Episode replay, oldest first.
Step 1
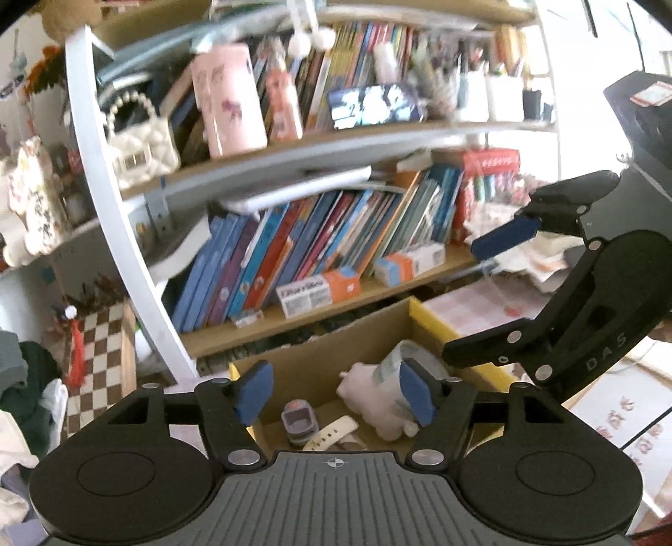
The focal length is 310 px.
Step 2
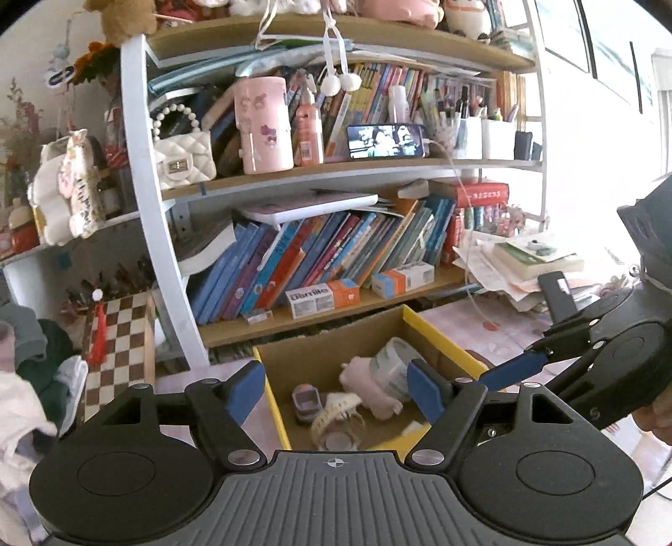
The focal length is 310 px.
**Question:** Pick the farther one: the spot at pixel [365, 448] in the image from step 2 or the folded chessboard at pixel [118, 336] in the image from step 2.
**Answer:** The folded chessboard at pixel [118, 336] in the image from step 2.

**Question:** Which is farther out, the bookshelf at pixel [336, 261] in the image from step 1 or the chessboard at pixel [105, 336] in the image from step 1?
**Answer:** The bookshelf.

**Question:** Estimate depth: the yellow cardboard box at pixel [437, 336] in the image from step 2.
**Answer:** 40.4 cm.

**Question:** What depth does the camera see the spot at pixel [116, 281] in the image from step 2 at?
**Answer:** 61.8 cm.

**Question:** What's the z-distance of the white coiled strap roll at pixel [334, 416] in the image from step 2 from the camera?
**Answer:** 33.3 cm.

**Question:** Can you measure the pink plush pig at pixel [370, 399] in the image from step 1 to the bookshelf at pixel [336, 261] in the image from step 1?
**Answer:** 32.8 cm.

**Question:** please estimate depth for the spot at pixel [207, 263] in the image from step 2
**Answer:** 53.4 cm.

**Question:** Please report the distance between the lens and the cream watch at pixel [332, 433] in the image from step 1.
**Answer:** 26.8 cm.

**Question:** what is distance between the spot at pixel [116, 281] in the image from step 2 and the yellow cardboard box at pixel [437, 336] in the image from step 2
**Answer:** 70.4 cm.

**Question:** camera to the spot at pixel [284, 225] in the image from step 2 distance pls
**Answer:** 60.2 cm.

